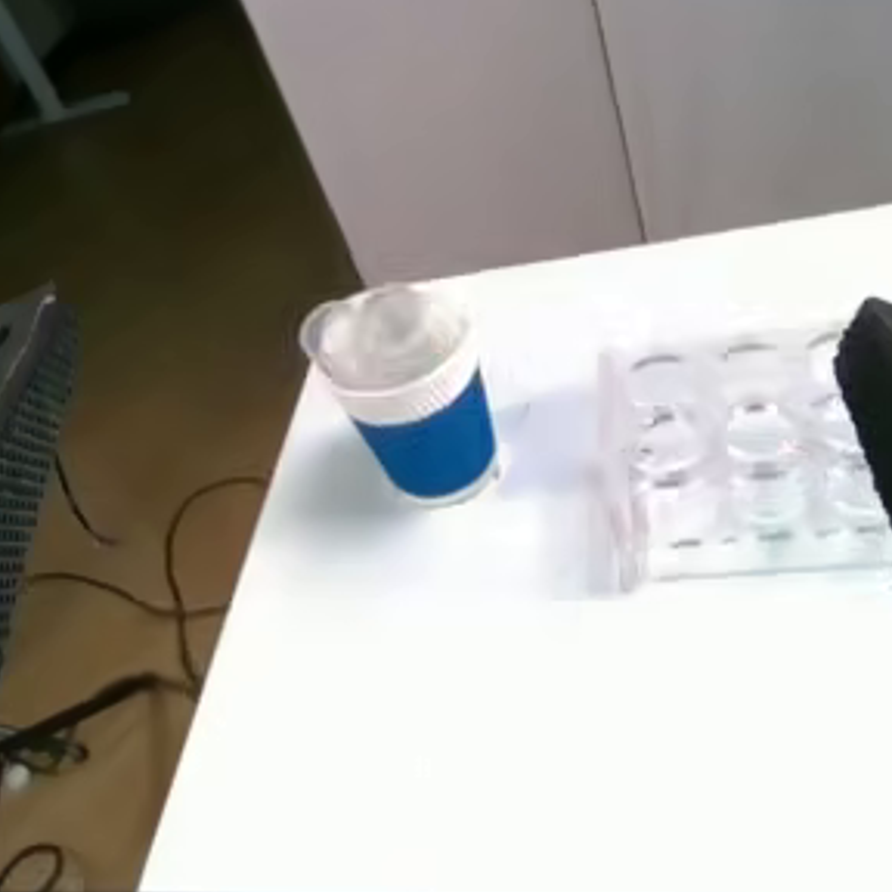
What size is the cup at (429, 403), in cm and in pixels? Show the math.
Real size ≈ 11.5 cm
Edge pixels: (360, 295), (482, 485)
Size in pixels = √((482 - 360)² + (485 - 295)²) = 226 px
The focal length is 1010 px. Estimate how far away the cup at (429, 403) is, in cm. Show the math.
Distance from the camera = focal length × real size / size in pixels = 1010 × 11.5 / 226 = 51.4 cm
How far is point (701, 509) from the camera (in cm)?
42.7
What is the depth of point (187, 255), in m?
2.452
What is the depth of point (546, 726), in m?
0.408
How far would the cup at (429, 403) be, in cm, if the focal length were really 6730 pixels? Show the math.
Distance from the camera = focal length × real size / size in pixels = 6730 × 11.5 / 226 = 342.5 cm
